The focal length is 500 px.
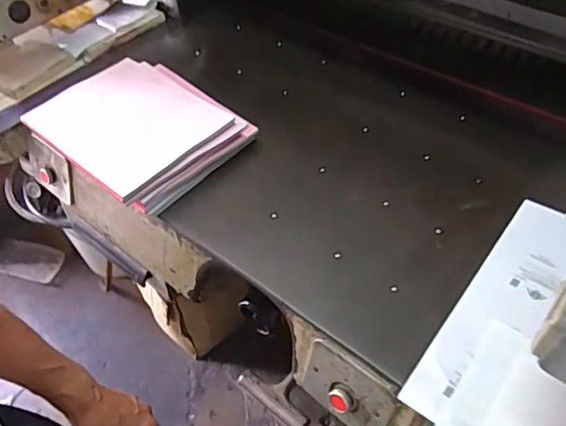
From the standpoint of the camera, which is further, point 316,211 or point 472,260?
point 316,211

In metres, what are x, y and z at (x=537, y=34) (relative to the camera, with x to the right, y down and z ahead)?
(0.394, -0.276, 0.773)

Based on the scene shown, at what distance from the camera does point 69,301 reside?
1718 mm

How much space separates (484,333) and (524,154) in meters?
0.324

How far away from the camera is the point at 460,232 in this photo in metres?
0.686

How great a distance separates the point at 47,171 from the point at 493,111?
789 mm

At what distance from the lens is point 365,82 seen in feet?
3.068

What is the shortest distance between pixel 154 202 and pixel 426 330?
413 mm

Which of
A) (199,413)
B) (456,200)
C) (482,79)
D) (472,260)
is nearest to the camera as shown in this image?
(472,260)

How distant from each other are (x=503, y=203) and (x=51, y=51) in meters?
0.921

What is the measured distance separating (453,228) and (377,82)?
0.357m

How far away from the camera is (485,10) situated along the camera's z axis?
2.610ft

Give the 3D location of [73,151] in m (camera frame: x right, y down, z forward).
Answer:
(-0.346, -0.101, 0.824)

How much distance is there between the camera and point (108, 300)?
1670 mm

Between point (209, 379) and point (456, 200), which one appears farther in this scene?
point (209, 379)

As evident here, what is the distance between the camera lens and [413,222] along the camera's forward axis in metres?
0.705

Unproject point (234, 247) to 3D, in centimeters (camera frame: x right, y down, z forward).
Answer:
(-6.8, 4.7, 69.6)

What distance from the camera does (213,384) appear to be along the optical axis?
59.41 inches

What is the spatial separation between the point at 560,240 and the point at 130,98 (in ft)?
2.280

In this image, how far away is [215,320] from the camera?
135.4 cm

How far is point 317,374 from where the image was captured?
62.8cm

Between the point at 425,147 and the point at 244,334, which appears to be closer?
the point at 425,147

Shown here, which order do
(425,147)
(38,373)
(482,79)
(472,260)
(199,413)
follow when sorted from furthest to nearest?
(199,413)
(482,79)
(425,147)
(472,260)
(38,373)
